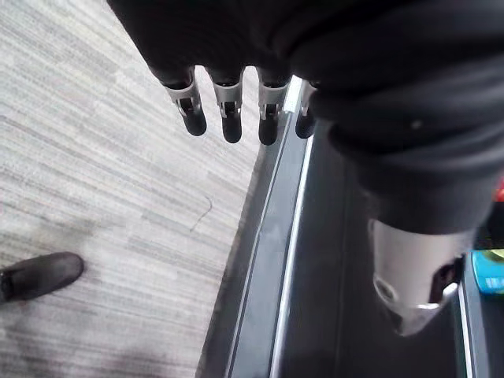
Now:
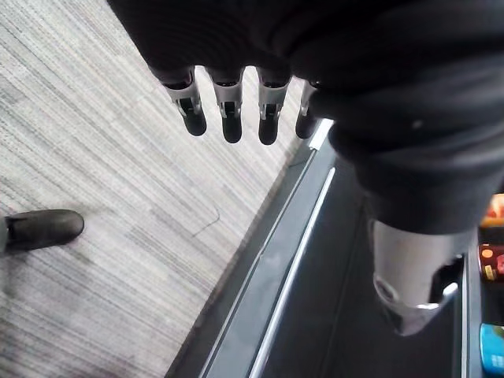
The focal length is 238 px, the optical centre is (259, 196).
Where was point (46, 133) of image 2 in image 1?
[13, 167]
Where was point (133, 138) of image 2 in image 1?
[102, 148]
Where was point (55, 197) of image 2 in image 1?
[43, 230]
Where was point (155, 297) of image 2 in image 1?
[171, 296]
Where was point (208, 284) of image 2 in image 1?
[217, 270]
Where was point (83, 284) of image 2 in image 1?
[98, 304]
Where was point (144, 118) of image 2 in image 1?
[107, 124]
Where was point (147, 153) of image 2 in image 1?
[121, 160]
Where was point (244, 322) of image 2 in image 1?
[260, 298]
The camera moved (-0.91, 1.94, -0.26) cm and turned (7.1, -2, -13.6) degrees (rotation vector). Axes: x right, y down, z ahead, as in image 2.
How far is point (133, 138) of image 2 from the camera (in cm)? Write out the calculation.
Match in image 1: (102, 148)
Lens distortion: small
Without the rotation = (102, 148) rotated by (-7.1, 2, 13.6) degrees = (129, 146)
Parallax in y = 146 - 138 = 8 px, too small to triangulate
Estimated depth: about 54.7 cm
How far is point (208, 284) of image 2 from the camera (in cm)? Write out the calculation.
Match in image 1: (217, 270)
Lens distortion: small
Without the rotation = (217, 270) rotated by (-7.1, 2, 13.6) degrees = (203, 291)
Parallax in y = 291 - 284 = 7 px, too small to triangulate
Estimated depth: about 56.9 cm
